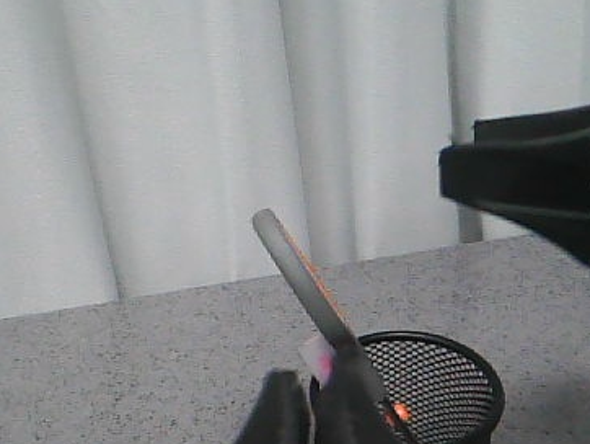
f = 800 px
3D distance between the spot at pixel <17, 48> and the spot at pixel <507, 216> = 0.373 m.
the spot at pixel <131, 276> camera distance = 0.664 m.
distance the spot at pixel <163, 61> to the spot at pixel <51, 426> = 0.265 m.
